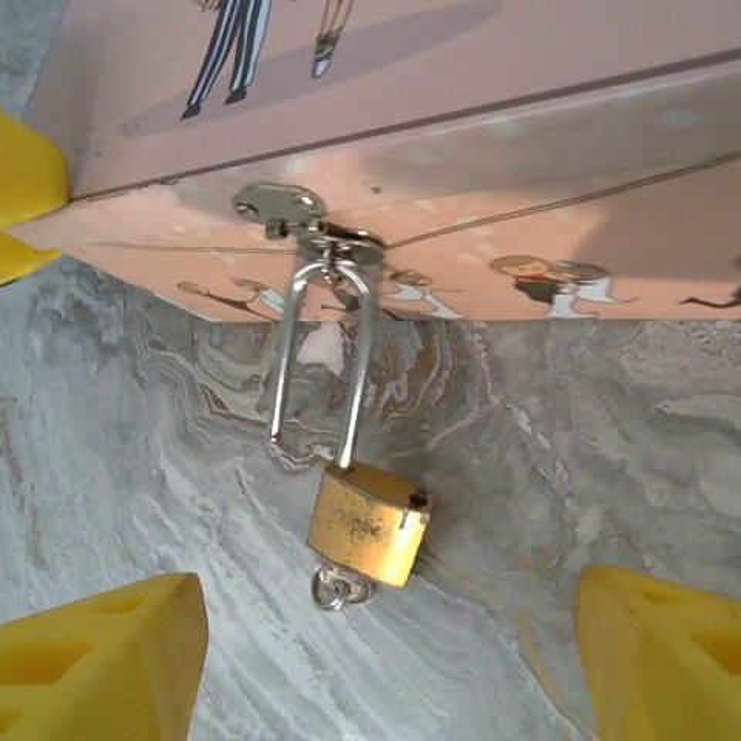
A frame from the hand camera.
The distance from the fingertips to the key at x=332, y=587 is 8.5 cm.
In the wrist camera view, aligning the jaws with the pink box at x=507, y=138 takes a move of 1.7 cm right and 6.5 cm up.
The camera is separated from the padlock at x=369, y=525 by 14.9 cm.
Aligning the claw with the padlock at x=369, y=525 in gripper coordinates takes 0.5 cm left and 2.6 cm down.
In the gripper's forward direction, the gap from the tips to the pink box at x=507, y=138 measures 2.6 cm.
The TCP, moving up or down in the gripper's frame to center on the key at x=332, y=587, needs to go 5.8 cm down.
